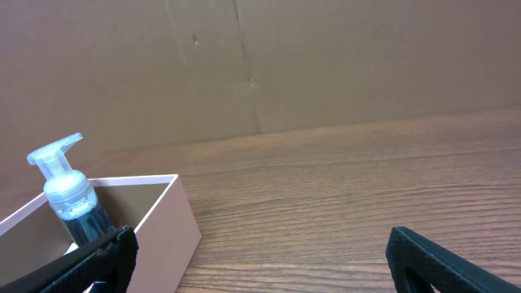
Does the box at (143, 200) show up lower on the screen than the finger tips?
No
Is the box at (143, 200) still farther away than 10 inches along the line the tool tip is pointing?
No
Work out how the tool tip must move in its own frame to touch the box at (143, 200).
Left 6.0 inches, down 5.5 inches, forward 8.4 inches
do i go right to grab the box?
No
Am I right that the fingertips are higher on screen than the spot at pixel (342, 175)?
No
